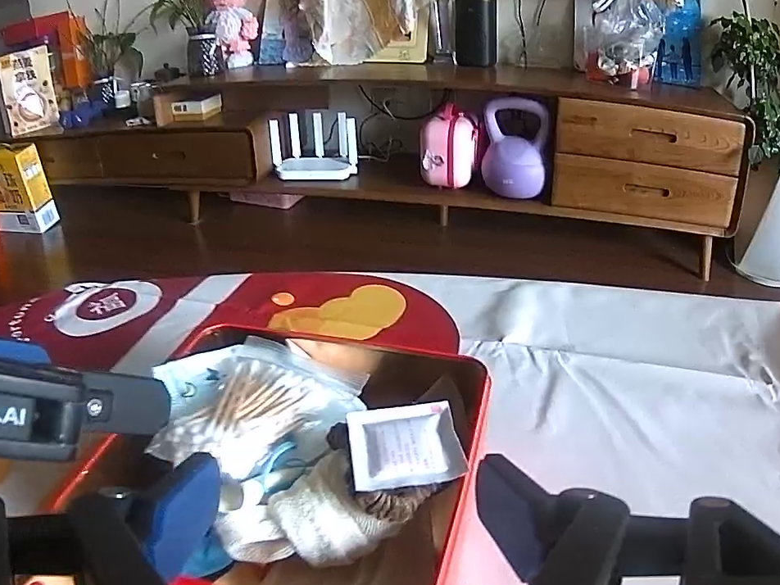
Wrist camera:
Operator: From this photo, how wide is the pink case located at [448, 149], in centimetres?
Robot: 15.2 cm
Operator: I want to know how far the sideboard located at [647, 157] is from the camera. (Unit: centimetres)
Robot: 134.9 cm
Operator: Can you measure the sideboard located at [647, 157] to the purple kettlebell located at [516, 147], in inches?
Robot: 13.4 in
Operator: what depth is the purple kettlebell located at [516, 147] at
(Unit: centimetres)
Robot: 148.2 cm
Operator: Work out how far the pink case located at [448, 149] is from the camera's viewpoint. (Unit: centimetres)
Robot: 154.5 cm
